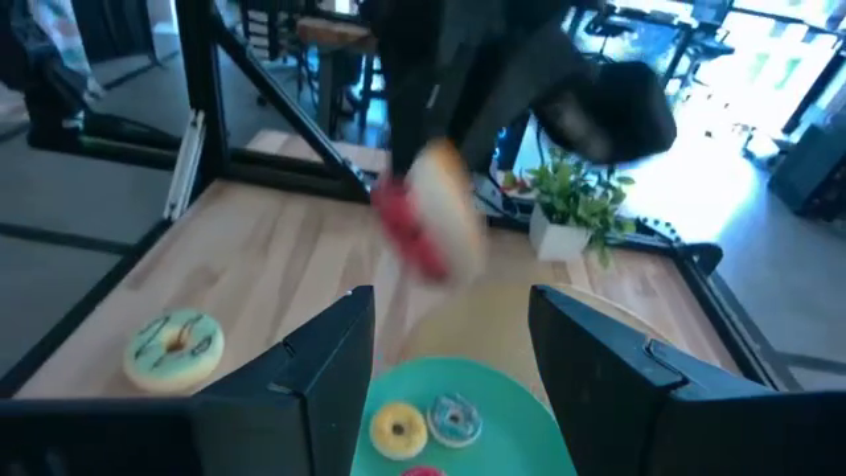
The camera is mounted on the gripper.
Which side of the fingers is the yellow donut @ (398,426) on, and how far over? 3.0 centimetres to the left
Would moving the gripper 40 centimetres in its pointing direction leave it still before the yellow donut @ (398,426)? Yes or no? no
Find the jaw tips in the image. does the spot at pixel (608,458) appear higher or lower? lower
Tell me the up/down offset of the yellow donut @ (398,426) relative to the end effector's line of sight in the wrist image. 22.6 centimetres down
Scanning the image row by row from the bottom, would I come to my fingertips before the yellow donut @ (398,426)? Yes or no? no
